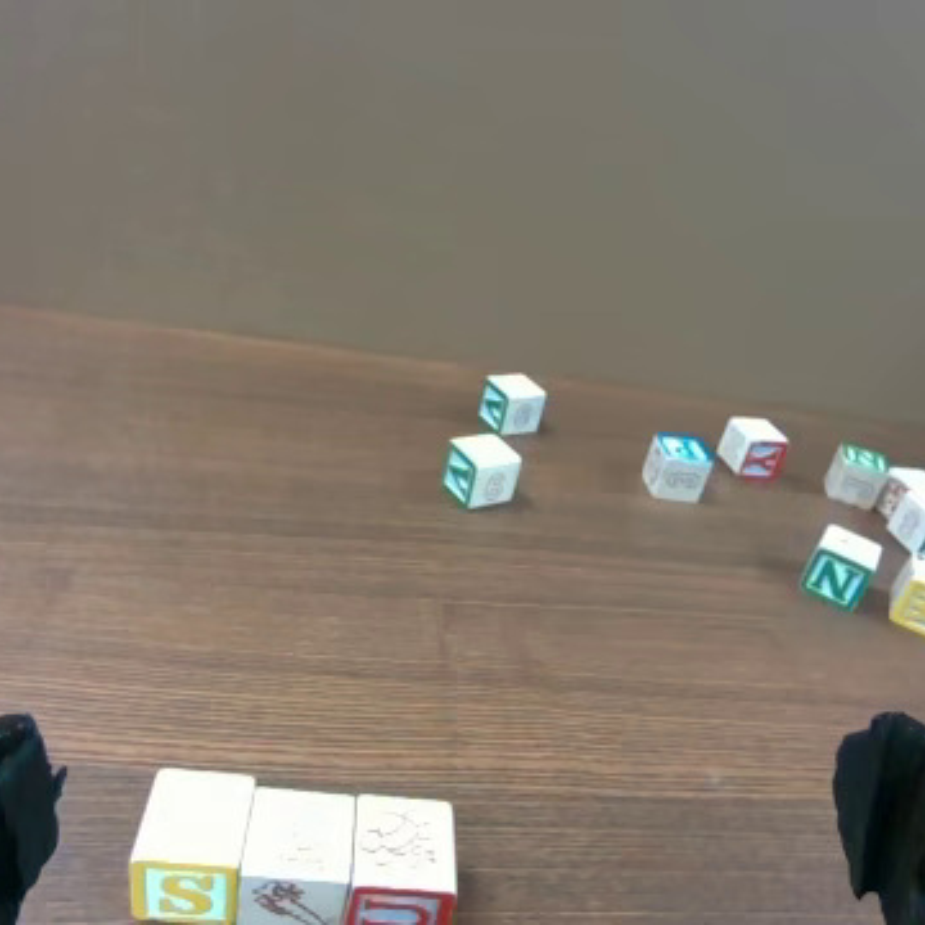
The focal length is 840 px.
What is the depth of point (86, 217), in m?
0.549
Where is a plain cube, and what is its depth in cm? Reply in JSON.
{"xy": [191, 831], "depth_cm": 23.3}
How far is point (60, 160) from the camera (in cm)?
52.9
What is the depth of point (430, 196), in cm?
56.6
